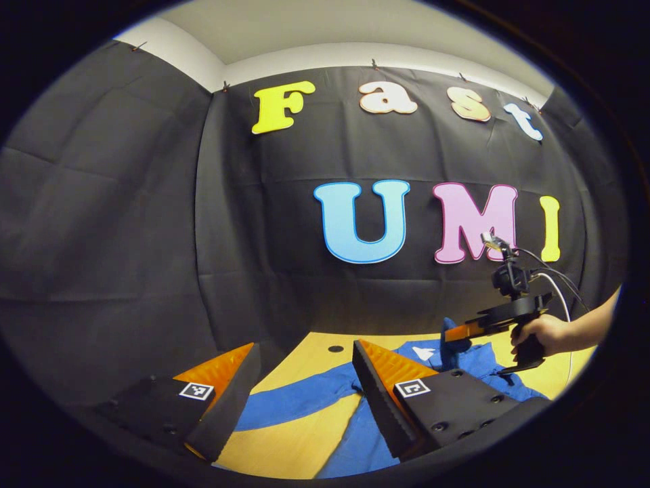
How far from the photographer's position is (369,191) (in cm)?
71.5

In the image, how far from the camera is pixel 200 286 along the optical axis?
2.264 feet

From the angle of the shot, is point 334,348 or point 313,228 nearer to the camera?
point 334,348

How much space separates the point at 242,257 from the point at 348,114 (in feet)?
2.506

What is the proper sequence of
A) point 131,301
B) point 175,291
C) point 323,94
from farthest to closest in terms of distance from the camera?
1. point 323,94
2. point 175,291
3. point 131,301

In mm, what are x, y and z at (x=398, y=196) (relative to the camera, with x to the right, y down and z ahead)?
(252, -181, 692)

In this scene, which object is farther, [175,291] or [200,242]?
[200,242]

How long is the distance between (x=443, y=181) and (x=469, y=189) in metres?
0.107

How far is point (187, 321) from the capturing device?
0.604 meters

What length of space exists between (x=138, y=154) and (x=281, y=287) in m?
0.802

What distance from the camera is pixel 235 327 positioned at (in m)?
0.757

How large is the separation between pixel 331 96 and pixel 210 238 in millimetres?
805

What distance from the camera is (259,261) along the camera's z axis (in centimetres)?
82.6

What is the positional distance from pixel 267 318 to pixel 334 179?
0.686 m

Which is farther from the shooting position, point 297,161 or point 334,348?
point 297,161

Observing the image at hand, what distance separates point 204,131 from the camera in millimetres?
739

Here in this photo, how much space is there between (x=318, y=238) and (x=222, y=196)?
0.433m

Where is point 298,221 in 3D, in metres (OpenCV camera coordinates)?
(-0.094, -0.094, 0.779)

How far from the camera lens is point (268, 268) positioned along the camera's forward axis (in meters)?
0.826

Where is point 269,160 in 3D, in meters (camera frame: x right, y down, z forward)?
(-0.211, -0.373, 0.769)

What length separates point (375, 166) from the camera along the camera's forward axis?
2.293 ft

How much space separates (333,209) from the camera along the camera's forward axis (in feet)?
2.434

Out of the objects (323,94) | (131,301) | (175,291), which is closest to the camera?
(131,301)
